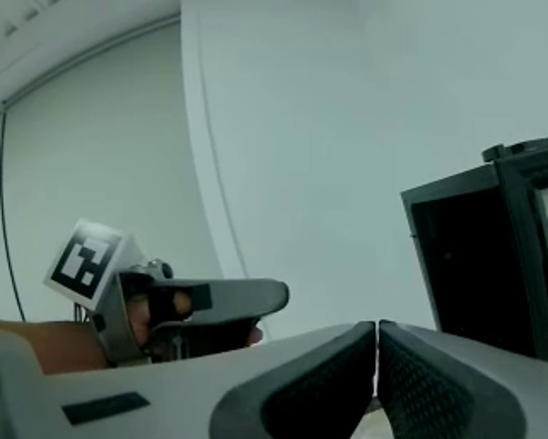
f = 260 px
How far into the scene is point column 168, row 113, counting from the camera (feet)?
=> about 5.0 ft
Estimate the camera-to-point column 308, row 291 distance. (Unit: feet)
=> about 4.0 ft
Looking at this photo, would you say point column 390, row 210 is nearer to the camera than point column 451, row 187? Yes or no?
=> no
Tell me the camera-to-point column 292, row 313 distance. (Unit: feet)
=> about 4.0 ft
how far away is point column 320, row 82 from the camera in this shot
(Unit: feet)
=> about 4.1 ft
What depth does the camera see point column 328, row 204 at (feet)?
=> about 4.0 ft
